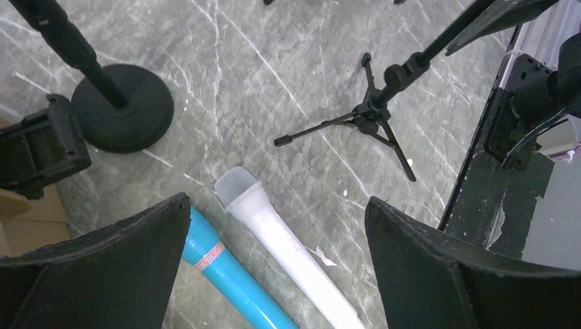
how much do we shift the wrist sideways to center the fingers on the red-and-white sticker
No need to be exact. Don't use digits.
seven centimetres to the left
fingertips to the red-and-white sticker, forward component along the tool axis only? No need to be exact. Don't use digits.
five centimetres
